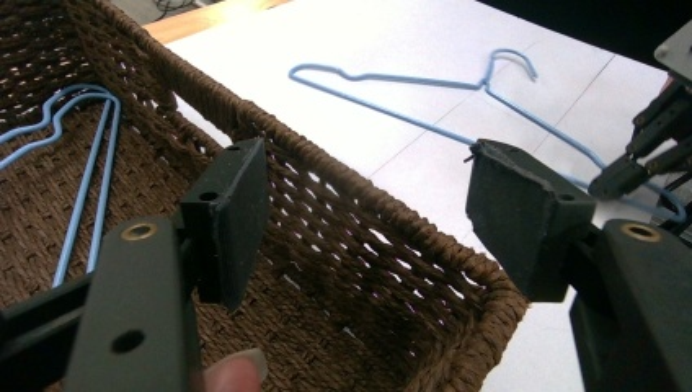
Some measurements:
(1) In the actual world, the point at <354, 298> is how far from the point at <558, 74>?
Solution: 422 mm
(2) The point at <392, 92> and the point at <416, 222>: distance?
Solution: 286 mm
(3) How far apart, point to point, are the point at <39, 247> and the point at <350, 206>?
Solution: 221 mm
